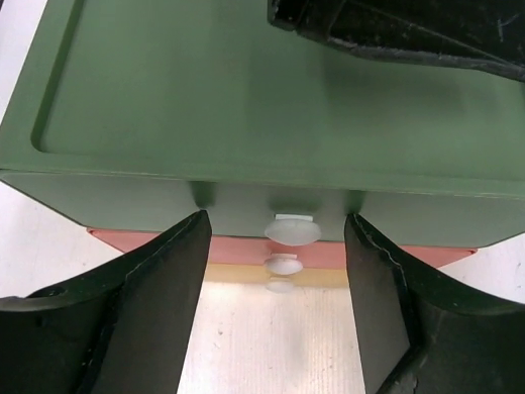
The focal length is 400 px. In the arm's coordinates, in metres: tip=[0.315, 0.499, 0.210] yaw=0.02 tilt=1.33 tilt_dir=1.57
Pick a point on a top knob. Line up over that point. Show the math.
Top knob: at (293, 230)
Where the gripper would land: (276, 222)
Error right in the picture ≈ 0.006 m
Error up in the picture ≈ -0.003 m
Picture right, in the arm's axes = (cos(yaw), sin(yaw)) = (cos(0.02), sin(0.02)) = (1.000, 0.020)
Picture up, in the arm's axes = (-sin(yaw), cos(yaw)) = (-0.020, 1.000)
Move = error right × picture right + error up × picture up = 0.006 × (1.000, 0.020) + (-0.003) × (-0.020, 1.000) = (0.006, -0.003) m
New position = tip + move = (0.315, 0.499) + (0.006, -0.003) = (0.321, 0.496) m
Distance to move = √(0.006² + (-0.003)²) = 0.007 m
Already lined up (within 0.02 m)? 0.007 < 0.02, so yes
